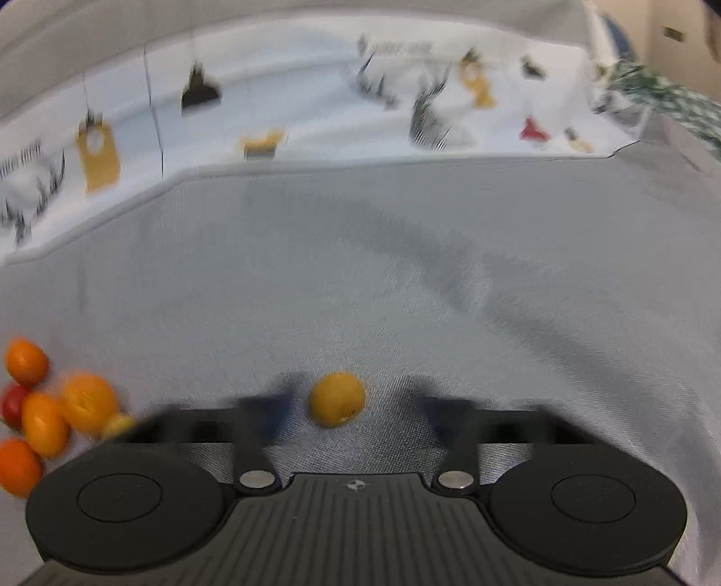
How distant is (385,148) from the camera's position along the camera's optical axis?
387 millimetres

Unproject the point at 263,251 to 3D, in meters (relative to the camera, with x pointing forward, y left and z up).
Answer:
(0.249, 0.073, 0.039)

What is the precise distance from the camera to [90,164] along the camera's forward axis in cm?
32.7

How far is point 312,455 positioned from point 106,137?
471mm

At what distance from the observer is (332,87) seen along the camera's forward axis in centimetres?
39.6

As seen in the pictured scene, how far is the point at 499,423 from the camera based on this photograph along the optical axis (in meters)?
0.08

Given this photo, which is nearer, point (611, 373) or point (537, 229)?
point (611, 373)

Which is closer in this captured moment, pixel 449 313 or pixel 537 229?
pixel 449 313

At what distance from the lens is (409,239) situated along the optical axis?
0.26m

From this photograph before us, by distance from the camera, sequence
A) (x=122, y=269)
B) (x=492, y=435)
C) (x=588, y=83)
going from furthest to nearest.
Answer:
1. (x=588, y=83)
2. (x=122, y=269)
3. (x=492, y=435)

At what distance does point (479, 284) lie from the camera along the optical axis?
0.22m

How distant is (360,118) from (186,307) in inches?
12.35

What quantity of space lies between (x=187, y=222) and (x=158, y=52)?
0.28 m

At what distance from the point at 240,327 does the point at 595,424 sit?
0.21 metres

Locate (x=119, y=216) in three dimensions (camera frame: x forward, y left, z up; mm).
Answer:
(271, 243, 87)

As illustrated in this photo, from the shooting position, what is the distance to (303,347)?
188 mm

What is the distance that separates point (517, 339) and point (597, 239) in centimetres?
18.6

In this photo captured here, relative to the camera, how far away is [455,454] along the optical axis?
66mm

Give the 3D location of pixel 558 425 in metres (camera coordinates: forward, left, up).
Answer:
(0.073, -0.052, -0.032)

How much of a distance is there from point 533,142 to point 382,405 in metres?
0.54

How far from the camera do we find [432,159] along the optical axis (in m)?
0.39

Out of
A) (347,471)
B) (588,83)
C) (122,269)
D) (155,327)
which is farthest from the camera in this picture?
(588,83)

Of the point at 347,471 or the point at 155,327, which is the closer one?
the point at 347,471
